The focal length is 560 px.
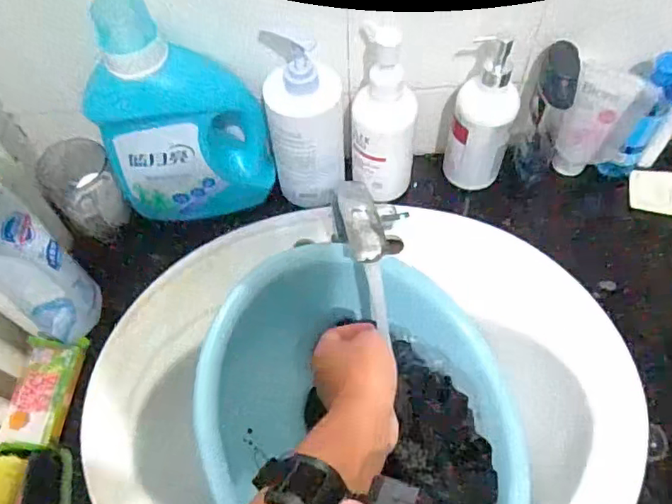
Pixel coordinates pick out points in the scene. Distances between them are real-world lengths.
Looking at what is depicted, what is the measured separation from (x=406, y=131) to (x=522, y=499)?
1.265 ft

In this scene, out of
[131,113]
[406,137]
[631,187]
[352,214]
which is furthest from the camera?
[631,187]

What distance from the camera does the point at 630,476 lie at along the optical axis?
524 millimetres

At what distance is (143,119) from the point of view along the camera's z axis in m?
0.575

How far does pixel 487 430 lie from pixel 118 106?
49.5 cm

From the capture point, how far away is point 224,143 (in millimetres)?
628

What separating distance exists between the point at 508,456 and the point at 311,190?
1.147 ft

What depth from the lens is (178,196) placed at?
0.640 m

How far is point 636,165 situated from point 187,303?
22.03 inches

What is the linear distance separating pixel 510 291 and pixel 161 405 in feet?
1.292

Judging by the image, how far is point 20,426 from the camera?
1.760 feet

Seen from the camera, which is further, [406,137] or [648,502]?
[406,137]

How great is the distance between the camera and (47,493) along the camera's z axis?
0.516 meters

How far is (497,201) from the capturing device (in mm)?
720

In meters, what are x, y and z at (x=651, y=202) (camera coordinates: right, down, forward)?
(0.384, -0.061, 0.688)

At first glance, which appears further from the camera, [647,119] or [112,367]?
[647,119]

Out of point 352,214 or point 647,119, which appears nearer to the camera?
point 352,214

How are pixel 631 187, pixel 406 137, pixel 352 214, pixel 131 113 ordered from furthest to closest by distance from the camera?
pixel 631 187, pixel 406 137, pixel 131 113, pixel 352 214

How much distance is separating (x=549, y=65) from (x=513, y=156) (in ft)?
0.416

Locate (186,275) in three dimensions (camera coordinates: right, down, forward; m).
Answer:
(-0.164, 0.026, 0.610)

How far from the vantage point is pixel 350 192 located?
1.710ft

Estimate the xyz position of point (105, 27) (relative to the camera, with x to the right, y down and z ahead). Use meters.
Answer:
(-0.198, -0.194, 0.478)

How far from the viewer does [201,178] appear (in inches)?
24.26
